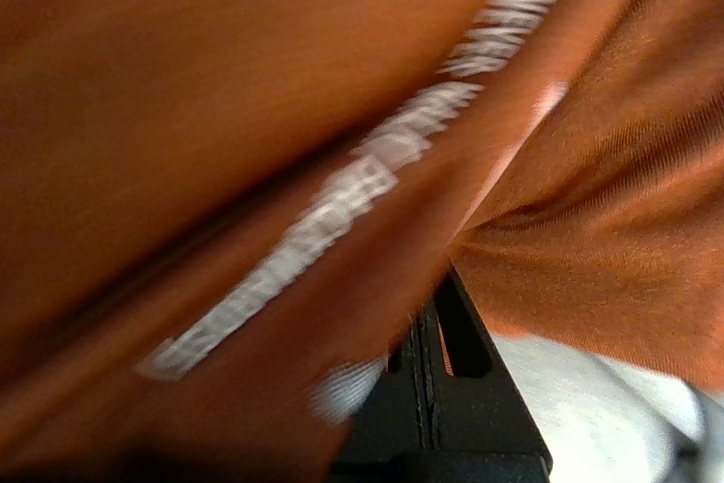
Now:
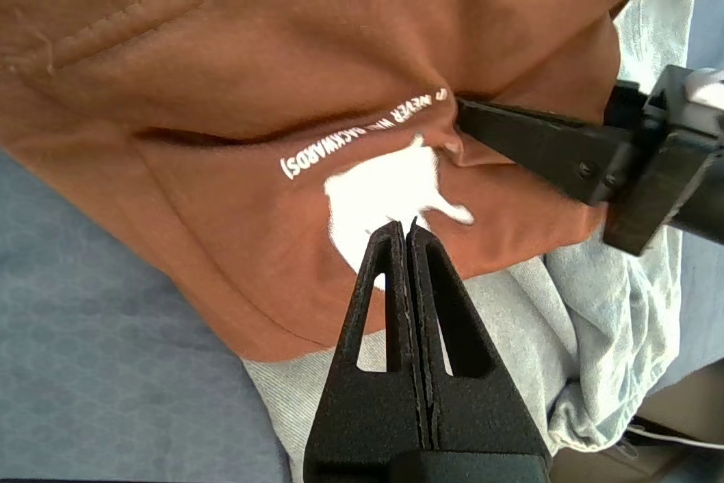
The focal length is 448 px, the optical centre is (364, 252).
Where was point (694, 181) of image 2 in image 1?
out of view
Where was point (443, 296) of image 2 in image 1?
on the gripper
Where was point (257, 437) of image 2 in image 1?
out of view
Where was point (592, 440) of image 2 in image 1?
out of view
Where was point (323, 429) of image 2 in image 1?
on the gripper
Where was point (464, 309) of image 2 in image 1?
on the gripper
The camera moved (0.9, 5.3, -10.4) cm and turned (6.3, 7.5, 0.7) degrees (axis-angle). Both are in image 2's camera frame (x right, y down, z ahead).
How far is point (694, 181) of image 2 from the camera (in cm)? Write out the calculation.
Match in image 1: out of view, so can't triangulate
Depth by eye ≈ 14.7 cm
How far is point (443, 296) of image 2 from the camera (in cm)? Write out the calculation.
Match in image 1: it moves with the camera, so can't triangulate
Depth by eye ≈ 10.6 cm
